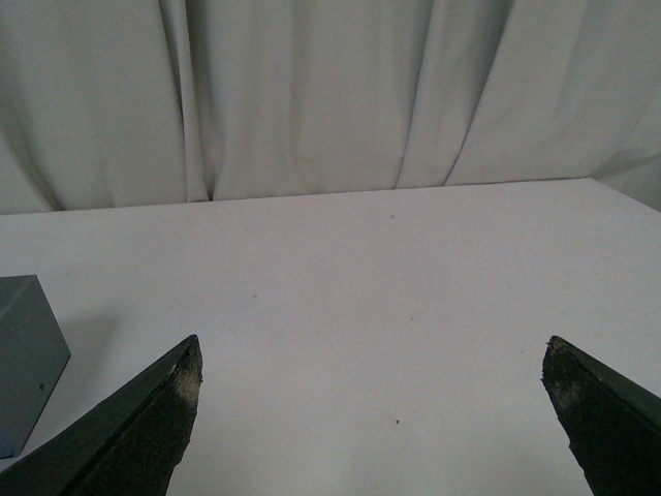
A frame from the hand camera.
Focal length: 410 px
The nearer to the camera, of the surface at (x=486, y=66) and the surface at (x=328, y=290), is the surface at (x=328, y=290).
For the surface at (x=518, y=341) versus the surface at (x=624, y=54), closer to the camera is the surface at (x=518, y=341).
Between the surface at (x=111, y=255) and the surface at (x=517, y=207), the object deeper in the scene is the surface at (x=517, y=207).
